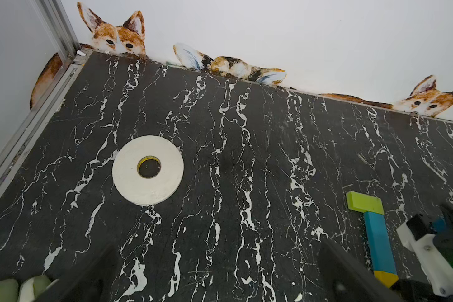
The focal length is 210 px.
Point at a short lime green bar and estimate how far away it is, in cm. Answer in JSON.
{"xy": [364, 201], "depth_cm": 39.0}
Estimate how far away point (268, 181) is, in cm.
39.9
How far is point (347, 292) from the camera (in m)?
0.08
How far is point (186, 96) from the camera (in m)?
0.48
